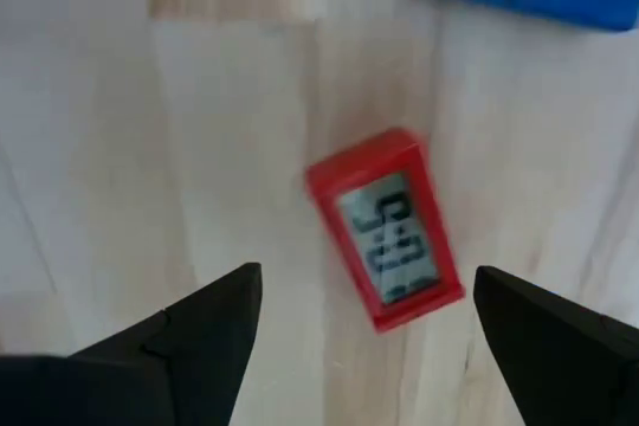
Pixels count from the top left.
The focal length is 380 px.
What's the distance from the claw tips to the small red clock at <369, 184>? Looks like 0.029 meters.
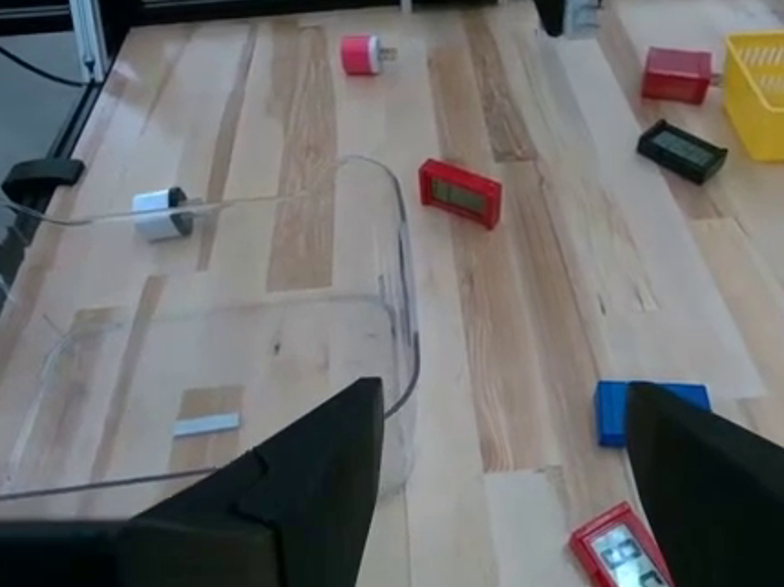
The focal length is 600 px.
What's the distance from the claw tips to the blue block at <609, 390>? Looks like 0.249 meters.
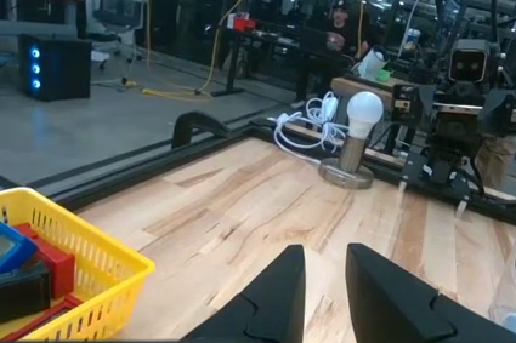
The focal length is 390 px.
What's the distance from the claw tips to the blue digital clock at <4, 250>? Looks like 0.290 meters.
